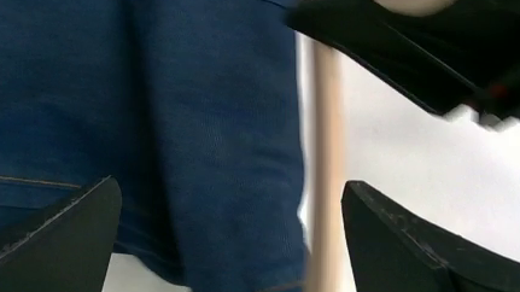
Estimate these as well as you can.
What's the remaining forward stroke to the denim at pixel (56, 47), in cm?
It's 12.4 centimetres.
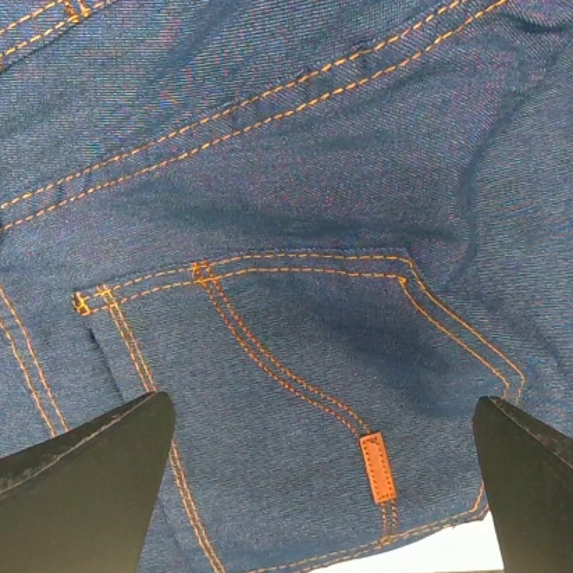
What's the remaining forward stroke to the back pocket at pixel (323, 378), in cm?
It's 5.5 centimetres.
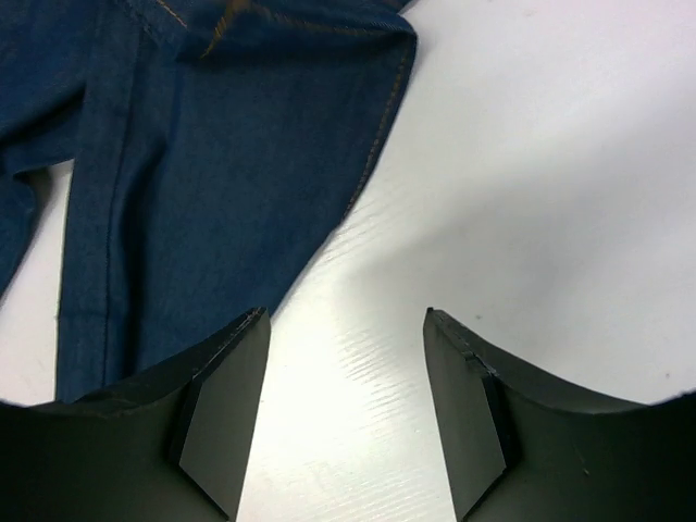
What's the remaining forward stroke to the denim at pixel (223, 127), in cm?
It's 13.3 centimetres.
